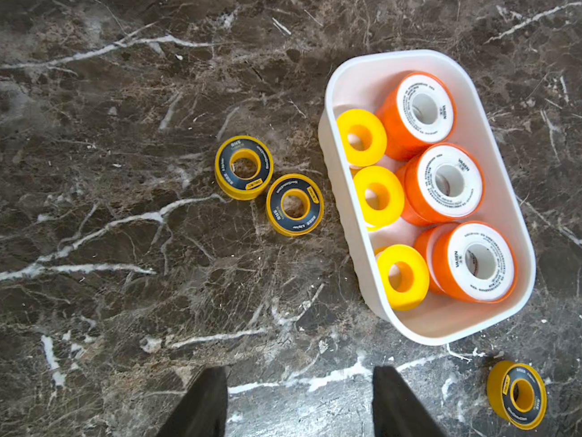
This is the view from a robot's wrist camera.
**Question:** The sealing tape spool at column 415, row 114 less wide than 4 inches?
**Answer:** Yes.

**Question:** how far apart the white storage box at column 365, row 78 and the plain yellow spool at column 404, row 293
Say it as you would aloud.
**Answer:** Eight inches.

